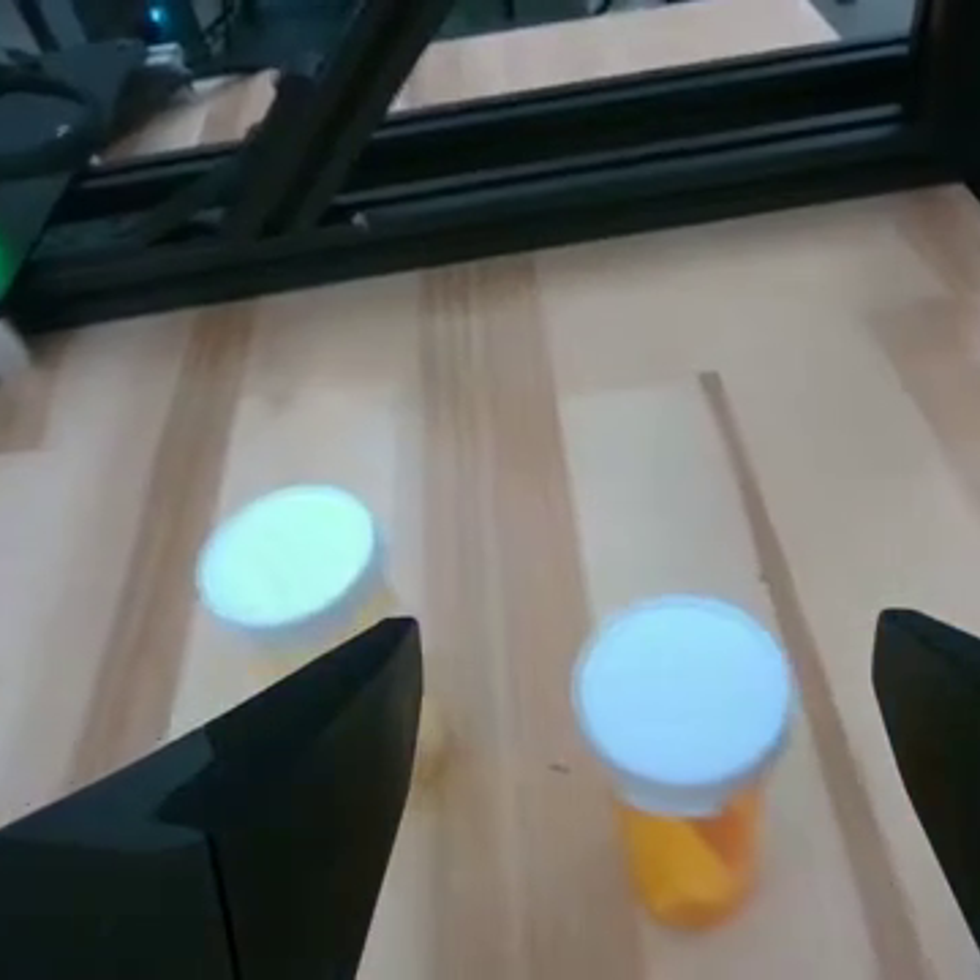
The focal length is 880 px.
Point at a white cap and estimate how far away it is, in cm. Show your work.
Position in the image: (681, 681)
Endpoints: (631, 608), (743, 788)
Span in the image = √((743 - 631)² + (788 - 608)²) = 212 px
Real span ≈ 2.6 cm
Distance = focal length × real span / span in the image = 880 × 2.6 / 212 = 10.8 cm
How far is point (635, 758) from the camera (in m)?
0.103
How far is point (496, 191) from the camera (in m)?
0.281
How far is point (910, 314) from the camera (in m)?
0.246
